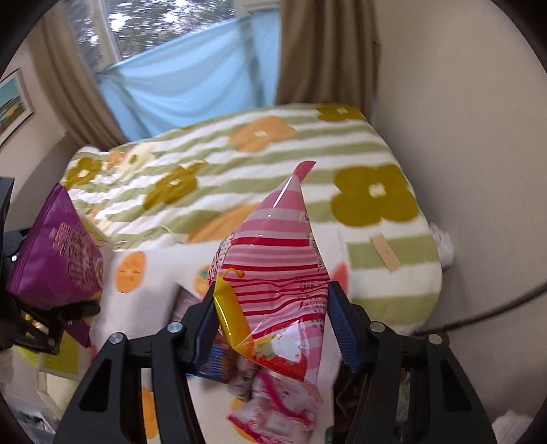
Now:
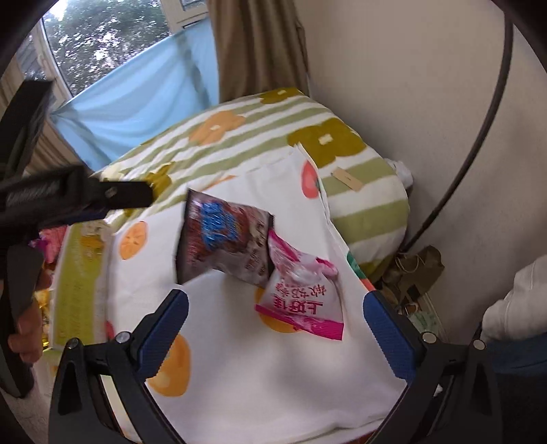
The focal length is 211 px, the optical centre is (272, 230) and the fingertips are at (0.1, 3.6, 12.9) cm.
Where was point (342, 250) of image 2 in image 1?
[325, 421]
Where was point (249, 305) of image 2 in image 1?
[224, 410]
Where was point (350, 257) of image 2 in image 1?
[328, 432]
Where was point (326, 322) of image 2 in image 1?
out of view
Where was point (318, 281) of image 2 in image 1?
[291, 433]
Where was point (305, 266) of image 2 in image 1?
[284, 413]
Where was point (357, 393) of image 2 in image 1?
out of view
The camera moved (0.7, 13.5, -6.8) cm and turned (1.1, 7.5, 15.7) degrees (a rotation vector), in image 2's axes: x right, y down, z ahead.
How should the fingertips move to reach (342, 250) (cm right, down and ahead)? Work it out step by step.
In image 1: (325, 421)
Lens distortion: too large to triangulate
Depth ~ 20.2 cm
Right of the camera ~ 6.9 cm
Down from the camera ~ 1.9 cm
From the fingertips = (right, down, depth) - fingertips = (6.9, 1.9, 20.2) - (0.1, 3.6, 12.9) = (6.8, -1.7, 7.3) cm
Is that point where the fingertips would close? no
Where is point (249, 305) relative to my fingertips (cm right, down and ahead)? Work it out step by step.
In image 1: (224, 410)
Lens distortion: too large to triangulate
Depth ~ 24.4 cm
Right of the camera ~ -2.9 cm
Down from the camera ~ 9.0 cm
From the fingertips = (right, down, depth) - fingertips = (-2.9, 9.0, 24.4) - (0.1, 3.6, 12.9) = (-3.0, 5.4, 11.5) cm
Is that point where the fingertips would close? no
